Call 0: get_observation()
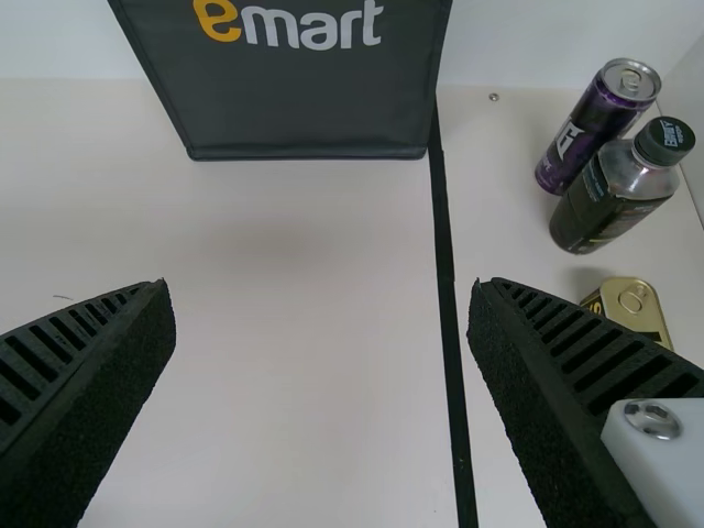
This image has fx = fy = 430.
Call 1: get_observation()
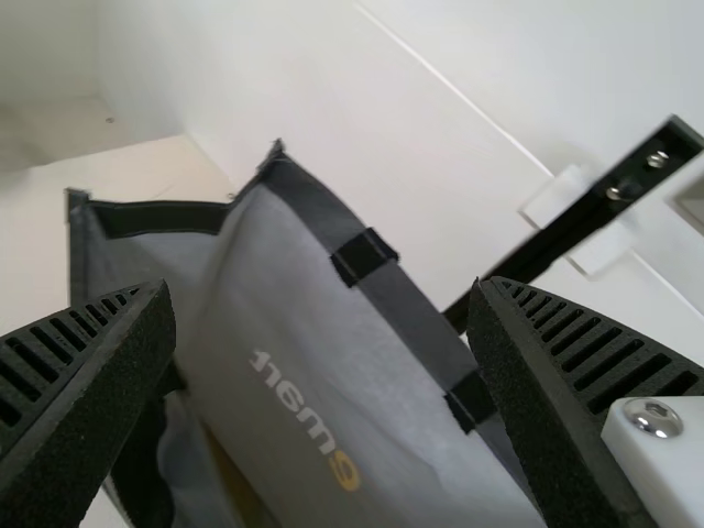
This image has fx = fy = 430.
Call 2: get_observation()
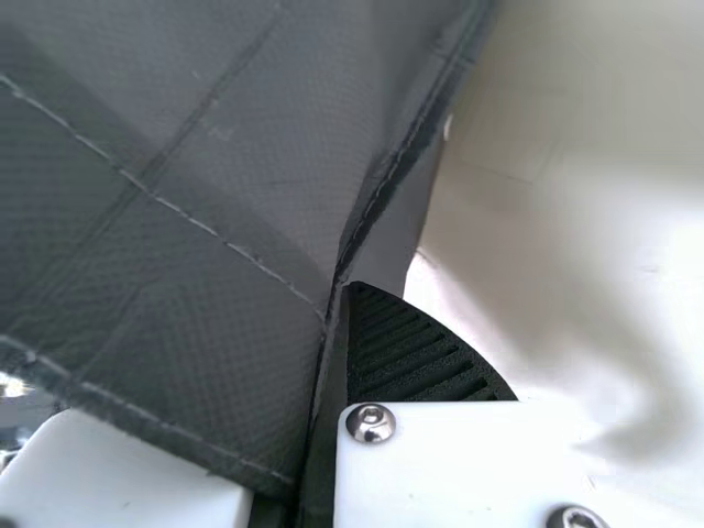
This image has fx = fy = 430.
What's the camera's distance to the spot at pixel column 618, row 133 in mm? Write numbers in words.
two hundred fifteen millimetres

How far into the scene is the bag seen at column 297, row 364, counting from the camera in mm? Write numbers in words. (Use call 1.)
three hundred fifty millimetres

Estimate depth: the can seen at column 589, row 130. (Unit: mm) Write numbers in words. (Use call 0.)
four hundred twenty-six millimetres

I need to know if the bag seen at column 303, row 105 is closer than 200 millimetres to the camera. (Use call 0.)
no

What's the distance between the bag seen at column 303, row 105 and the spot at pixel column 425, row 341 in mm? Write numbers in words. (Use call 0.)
two hundred seventy-two millimetres

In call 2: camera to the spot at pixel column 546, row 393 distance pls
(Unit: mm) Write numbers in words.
two hundred twenty-one millimetres

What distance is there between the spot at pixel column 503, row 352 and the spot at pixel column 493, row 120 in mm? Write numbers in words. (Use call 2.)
one hundred forty-five millimetres

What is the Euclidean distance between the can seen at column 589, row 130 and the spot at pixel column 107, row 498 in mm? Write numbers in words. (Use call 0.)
five hundred sixty-seven millimetres

